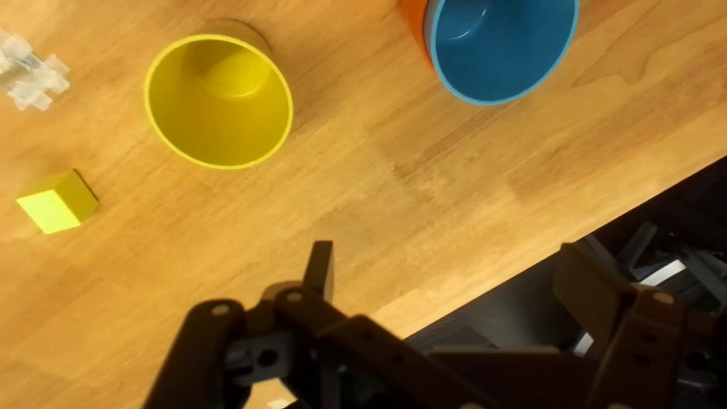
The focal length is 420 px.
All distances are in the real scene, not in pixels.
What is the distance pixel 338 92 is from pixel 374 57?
37 mm

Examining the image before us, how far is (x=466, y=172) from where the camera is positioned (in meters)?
0.389

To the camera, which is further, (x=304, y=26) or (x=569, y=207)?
(x=569, y=207)

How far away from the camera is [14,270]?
14.33 inches

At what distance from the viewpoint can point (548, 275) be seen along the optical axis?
0.913 metres

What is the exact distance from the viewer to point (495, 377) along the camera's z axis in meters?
0.088

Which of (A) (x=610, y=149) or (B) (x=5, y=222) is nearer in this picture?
(B) (x=5, y=222)

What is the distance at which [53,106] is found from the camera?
0.291 metres

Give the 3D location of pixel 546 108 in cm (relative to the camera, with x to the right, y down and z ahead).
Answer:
(15.8, -8.6, 36.4)

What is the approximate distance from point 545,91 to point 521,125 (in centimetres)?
3.3

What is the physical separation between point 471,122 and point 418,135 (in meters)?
0.048

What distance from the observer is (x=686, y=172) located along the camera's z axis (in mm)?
441

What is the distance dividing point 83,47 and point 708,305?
139.0 cm

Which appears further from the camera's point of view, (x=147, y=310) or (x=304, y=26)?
(x=147, y=310)

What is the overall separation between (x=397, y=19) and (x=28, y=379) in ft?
1.707

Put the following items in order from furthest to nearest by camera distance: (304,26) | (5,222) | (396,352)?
(5,222)
(304,26)
(396,352)

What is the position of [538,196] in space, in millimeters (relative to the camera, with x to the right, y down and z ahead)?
(176, -10, 424)

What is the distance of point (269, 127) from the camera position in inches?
10.48

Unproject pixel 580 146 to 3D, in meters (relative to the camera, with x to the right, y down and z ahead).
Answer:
(0.204, -0.058, 0.395)

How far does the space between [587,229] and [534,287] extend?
50.3cm

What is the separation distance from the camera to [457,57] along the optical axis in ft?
0.909

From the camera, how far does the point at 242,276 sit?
0.415m

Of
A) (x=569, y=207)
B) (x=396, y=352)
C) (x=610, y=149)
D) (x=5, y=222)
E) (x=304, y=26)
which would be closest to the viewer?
(x=396, y=352)
